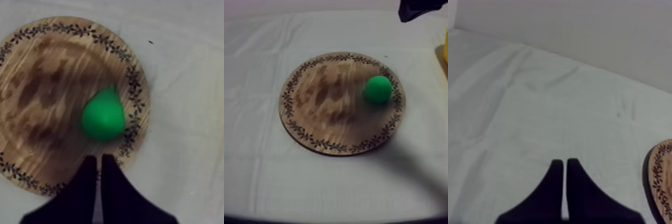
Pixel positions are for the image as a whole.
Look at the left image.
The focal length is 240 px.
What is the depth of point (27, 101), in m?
0.386
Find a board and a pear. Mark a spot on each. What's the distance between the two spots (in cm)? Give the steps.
Board: pixel (27, 85), depth ≈ 38.7 cm
Pear: pixel (104, 116), depth ≈ 32.8 cm
Gap across the image ≈ 14.0 cm
Depth gap = 38.7 - 32.8 = 5.9 cm
Straight-line distance = √(gap across the image² + depth gap²) = √(14.0² + 5.9²) = 15.2 cm
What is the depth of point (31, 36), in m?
0.386
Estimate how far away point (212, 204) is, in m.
0.381
